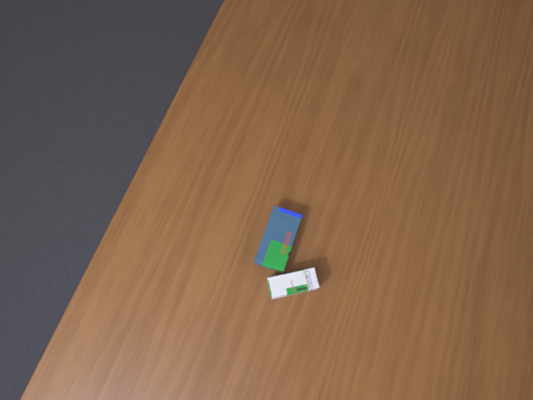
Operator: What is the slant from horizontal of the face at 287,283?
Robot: 0°
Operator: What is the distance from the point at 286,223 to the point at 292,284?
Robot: 0.079 metres
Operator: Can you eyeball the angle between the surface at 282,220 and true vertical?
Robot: 90°
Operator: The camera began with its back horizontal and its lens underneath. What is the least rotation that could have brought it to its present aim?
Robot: 19°
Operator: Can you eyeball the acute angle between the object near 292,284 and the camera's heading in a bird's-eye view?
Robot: 76°
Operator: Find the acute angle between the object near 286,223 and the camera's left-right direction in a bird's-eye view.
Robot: 71°
